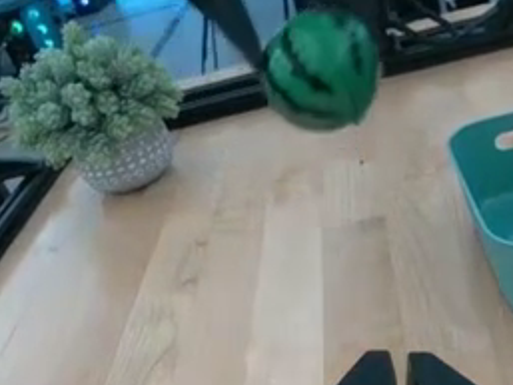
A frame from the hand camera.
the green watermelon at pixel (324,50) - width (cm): 6
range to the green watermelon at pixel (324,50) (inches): 12
